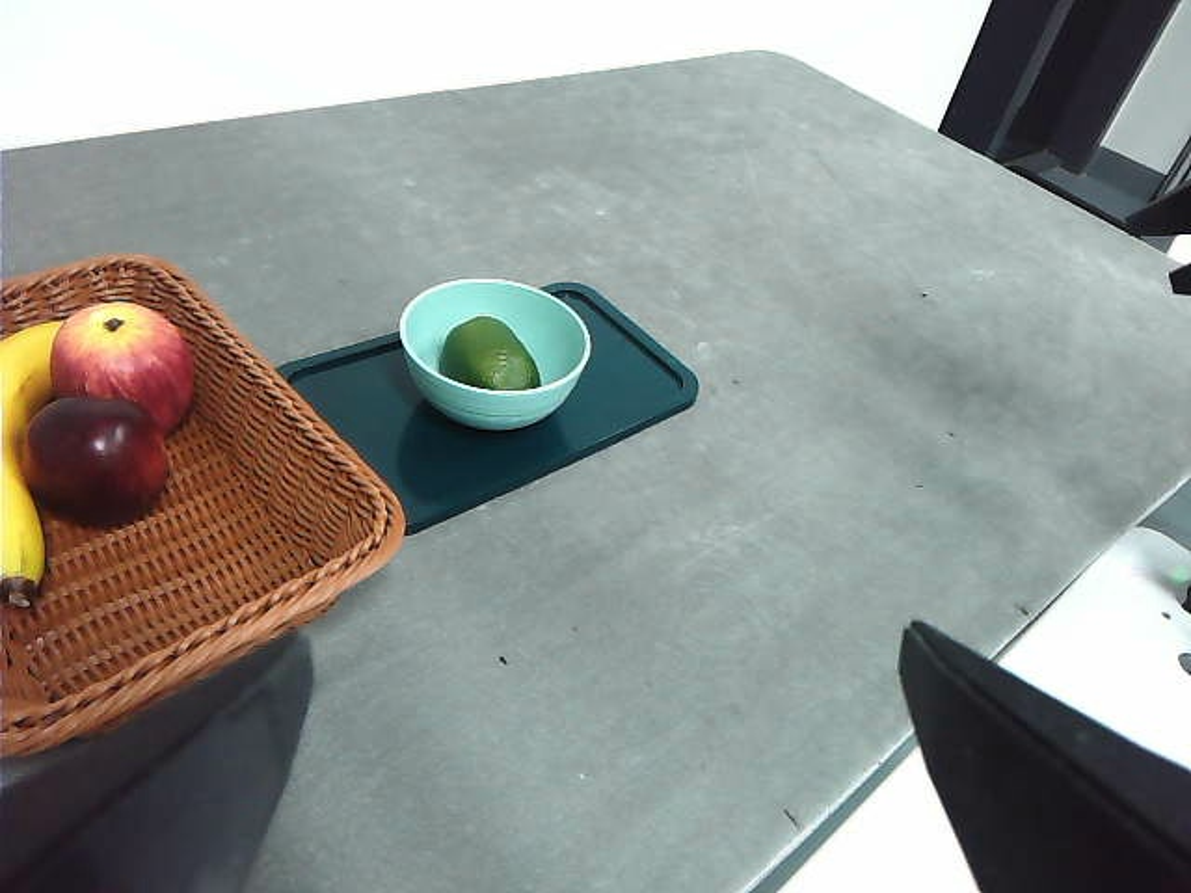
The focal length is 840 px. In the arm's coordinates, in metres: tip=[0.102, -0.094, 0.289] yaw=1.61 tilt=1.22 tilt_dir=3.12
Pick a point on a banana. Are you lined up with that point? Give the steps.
Banana: pixel (21, 466)
Spot straight below the gripper: below the picture
Error right in the picture: about -0.260 m
Error up in the picture: about 0.237 m
Picture right, in the arm's axes = (cos(yaw), sin(yaw)) = (cos(1.61), sin(1.61)) = (-0.039, 0.999)
Picture up, in the arm's axes = (-sin(yaw), cos(yaw)) = (-0.999, -0.039)
Move = error right * picture right + error up * picture up = -0.260 * (-0.039, 0.999) + 0.237 * (-0.999, -0.039) = (-0.227, -0.269) m
Goal = tip + move = (0.102, -0.094) + (-0.227, -0.269) = (-0.125, -0.363) m
Length of the move = sqrt((-0.227)^2 + (-0.269)^2) = 0.352 m
Lined up (within 0.02 m)? 0.352 >= 0.02, so no
